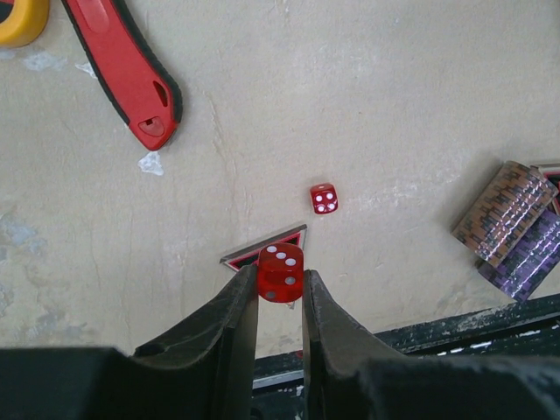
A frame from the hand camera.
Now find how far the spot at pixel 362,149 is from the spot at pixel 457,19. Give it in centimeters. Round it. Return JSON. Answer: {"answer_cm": 10}
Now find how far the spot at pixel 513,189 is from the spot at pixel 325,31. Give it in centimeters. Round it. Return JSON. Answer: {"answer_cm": 17}
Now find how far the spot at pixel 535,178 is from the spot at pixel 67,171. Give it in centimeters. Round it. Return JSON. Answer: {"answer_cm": 32}
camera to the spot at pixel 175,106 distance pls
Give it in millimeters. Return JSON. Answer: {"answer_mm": 240}
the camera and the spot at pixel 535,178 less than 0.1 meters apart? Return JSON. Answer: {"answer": false}
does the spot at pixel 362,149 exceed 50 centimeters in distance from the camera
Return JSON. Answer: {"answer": false}
